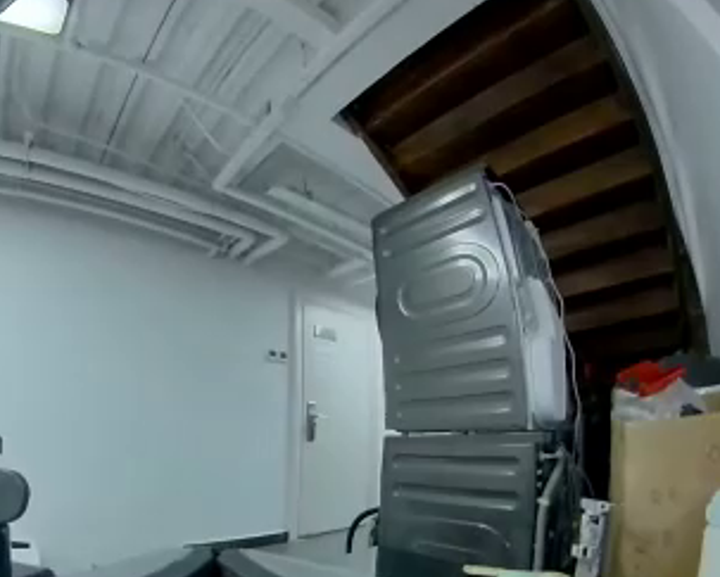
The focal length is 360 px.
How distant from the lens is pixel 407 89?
6.196 ft

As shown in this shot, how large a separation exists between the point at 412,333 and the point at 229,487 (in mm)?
1798

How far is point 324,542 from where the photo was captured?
8.046 ft

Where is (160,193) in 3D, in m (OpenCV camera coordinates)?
(-1.134, -0.627, 1.947)

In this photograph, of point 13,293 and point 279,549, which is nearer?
point 13,293

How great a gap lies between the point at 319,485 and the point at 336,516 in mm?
367

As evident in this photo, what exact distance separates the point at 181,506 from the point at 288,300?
1.895 metres

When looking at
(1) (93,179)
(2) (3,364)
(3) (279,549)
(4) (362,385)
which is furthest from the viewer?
(4) (362,385)

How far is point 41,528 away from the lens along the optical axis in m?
1.100

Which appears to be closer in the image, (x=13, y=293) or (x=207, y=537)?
(x=13, y=293)

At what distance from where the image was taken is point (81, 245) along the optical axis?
184.4cm

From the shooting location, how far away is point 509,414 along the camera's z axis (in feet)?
3.382

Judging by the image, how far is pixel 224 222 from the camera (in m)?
2.424

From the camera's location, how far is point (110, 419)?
1649mm

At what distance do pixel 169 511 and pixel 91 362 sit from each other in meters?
1.112

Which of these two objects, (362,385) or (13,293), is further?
(362,385)

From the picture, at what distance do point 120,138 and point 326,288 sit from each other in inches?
86.59

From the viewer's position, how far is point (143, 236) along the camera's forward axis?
7.276 ft

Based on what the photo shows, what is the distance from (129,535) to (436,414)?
1.898m

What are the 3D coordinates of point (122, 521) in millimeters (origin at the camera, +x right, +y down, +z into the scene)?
(-1311, 1367, 1479)

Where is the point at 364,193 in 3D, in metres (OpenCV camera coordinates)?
(0.051, -0.708, 2.842)

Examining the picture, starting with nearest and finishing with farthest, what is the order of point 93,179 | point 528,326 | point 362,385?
point 528,326, point 93,179, point 362,385

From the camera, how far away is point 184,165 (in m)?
2.243
